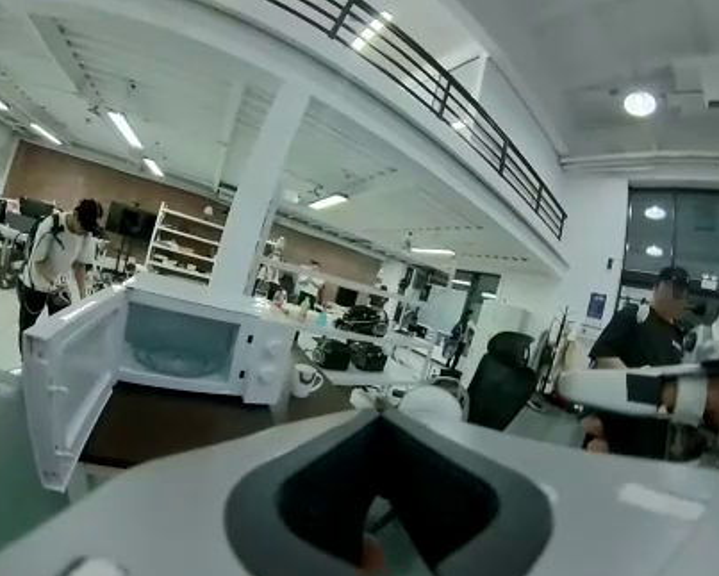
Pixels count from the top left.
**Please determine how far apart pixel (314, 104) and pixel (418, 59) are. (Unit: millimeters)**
My estimate is 1576mm.

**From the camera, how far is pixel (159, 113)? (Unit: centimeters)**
It's about 265.8cm away.

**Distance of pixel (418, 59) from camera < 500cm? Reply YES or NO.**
YES

